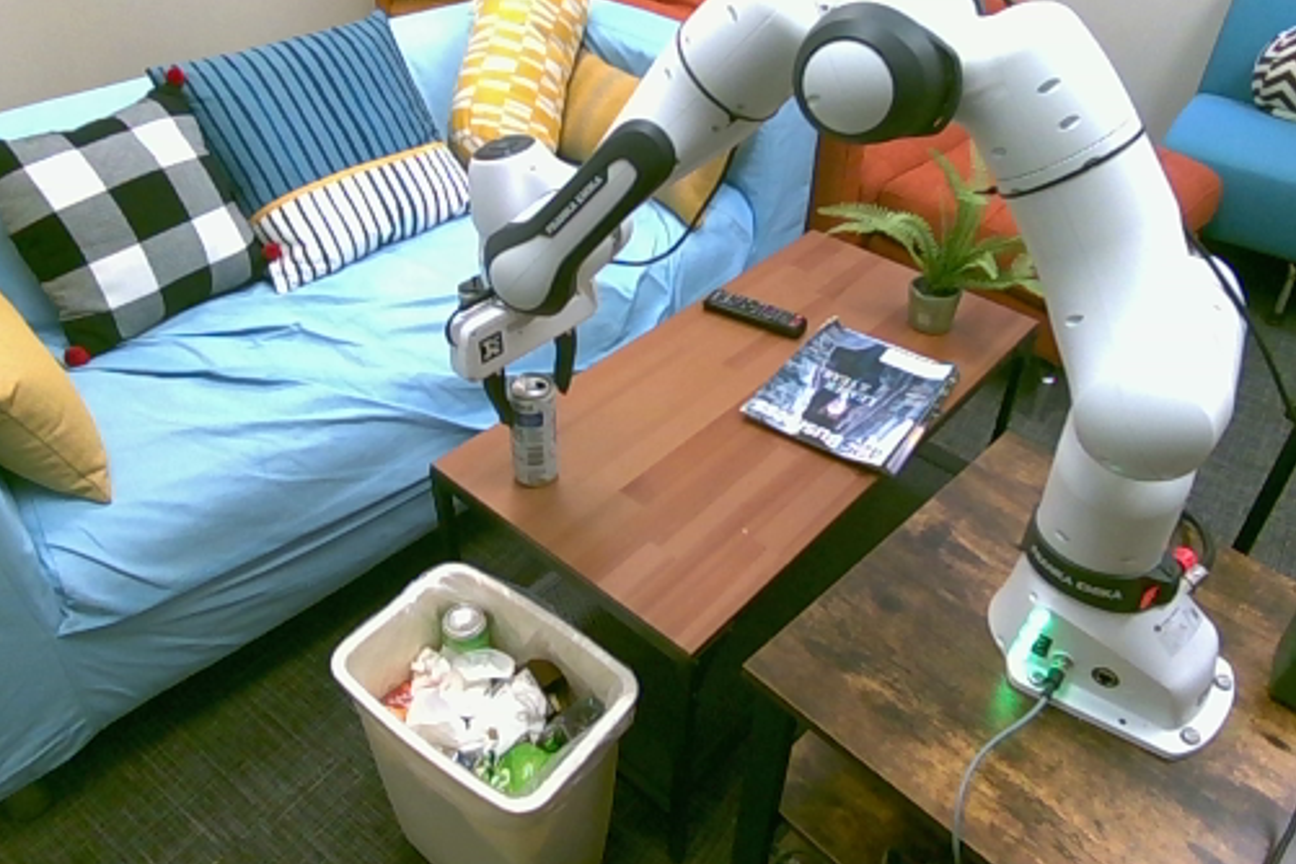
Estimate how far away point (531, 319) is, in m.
1.19
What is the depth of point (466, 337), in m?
1.13
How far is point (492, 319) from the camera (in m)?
1.14
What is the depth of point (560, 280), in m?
0.98
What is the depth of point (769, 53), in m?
0.83
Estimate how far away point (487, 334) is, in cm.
114.8
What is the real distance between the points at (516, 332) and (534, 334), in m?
0.03
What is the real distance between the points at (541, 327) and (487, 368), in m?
0.08
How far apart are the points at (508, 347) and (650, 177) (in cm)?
35.1
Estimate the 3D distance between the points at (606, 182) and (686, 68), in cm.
12.0
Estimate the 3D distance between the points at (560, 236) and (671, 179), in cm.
11.9
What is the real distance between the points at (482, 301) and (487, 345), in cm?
5.1
